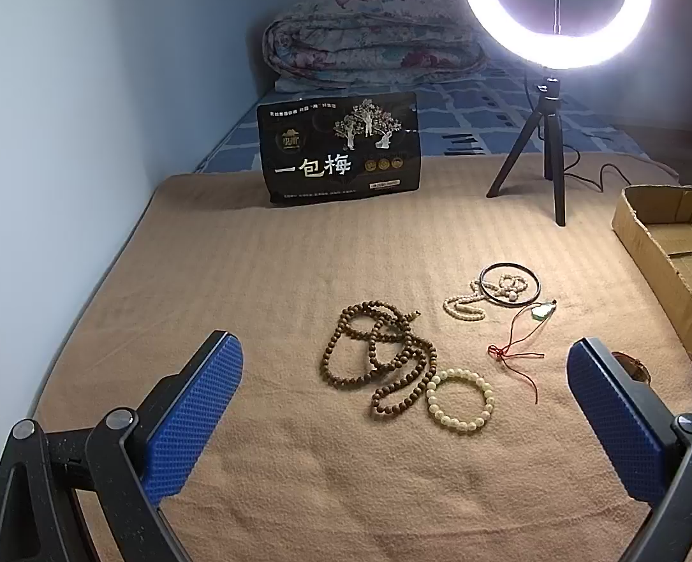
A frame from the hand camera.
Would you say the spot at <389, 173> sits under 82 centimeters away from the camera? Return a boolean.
True
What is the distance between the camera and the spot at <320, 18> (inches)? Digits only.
38.4
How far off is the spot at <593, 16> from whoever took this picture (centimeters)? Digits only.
33.5
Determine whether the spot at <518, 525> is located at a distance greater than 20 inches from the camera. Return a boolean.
False
